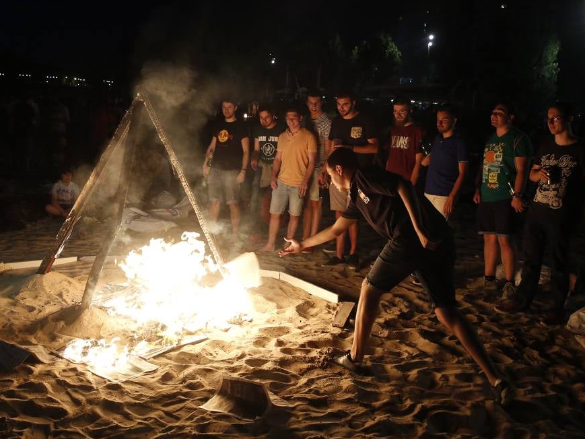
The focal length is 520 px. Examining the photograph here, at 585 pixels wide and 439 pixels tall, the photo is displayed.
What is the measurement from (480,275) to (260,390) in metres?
4.19

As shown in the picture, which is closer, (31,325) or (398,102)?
(31,325)

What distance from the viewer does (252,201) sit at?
343 inches

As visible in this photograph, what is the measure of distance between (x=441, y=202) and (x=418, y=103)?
36407 mm

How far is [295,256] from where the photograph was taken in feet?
24.4

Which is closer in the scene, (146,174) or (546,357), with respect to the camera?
(546,357)

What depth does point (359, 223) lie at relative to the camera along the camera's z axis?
9541mm

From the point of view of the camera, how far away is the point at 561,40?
4771 cm

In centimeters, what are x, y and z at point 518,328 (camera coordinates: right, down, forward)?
(216, 105, 520)

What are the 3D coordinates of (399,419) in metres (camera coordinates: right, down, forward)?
(0.72, 1.35, 3.60)

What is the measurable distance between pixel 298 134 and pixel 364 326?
3.64 meters

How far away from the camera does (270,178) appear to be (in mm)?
8468

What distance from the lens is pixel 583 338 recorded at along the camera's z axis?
481 cm

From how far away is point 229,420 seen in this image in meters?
3.47

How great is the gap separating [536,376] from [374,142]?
3.59 metres

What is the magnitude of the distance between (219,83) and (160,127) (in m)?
4.12

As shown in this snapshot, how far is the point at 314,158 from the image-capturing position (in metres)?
7.21

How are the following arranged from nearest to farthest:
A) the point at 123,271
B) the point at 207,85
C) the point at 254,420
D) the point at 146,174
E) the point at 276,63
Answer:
the point at 254,420 → the point at 123,271 → the point at 207,85 → the point at 146,174 → the point at 276,63

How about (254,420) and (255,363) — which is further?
(255,363)

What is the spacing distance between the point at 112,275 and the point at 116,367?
8.07ft

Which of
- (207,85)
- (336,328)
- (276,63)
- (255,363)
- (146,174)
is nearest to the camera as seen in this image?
(255,363)

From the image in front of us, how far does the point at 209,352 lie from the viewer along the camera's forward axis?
4.49 meters

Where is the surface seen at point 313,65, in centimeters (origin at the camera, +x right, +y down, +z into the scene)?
(174, -1325, 4465)
